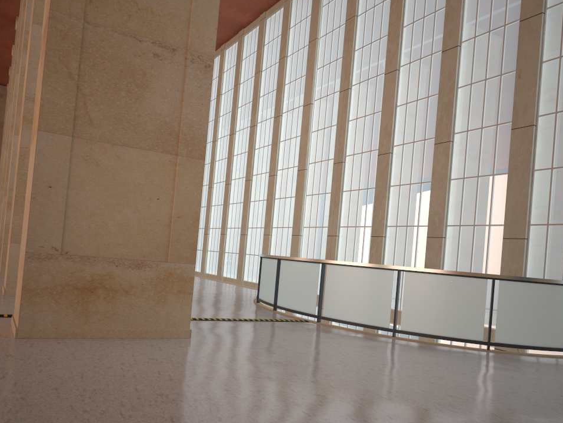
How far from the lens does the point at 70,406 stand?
534cm

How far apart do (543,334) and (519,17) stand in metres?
10.8

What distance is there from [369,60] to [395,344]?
52.8 ft

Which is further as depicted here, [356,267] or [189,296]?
[356,267]

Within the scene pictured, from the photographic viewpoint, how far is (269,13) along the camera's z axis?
33.9 meters

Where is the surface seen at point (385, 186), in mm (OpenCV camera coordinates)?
(4353, -1036, 21812)

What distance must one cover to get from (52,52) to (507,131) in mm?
13791

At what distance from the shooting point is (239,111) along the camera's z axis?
36.5m

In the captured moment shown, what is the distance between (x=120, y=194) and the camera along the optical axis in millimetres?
9629

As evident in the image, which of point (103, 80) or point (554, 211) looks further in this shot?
point (554, 211)

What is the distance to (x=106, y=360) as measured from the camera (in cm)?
757

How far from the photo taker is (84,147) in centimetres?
936

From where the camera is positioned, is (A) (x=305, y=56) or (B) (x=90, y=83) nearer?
(B) (x=90, y=83)

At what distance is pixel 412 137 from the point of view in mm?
21004

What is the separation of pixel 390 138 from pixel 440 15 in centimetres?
497

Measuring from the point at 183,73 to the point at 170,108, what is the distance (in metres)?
0.74

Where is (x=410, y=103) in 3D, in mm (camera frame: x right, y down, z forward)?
(5242, -4355, 21329)

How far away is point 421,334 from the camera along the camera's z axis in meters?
12.3

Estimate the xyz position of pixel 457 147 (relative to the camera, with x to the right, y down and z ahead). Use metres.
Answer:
(6.35, -2.29, 18.84)

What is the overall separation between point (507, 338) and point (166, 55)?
9.57m

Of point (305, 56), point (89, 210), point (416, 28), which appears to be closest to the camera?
point (89, 210)

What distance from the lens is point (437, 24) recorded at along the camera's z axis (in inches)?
811

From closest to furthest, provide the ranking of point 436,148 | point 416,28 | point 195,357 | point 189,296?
point 195,357 < point 189,296 < point 436,148 < point 416,28
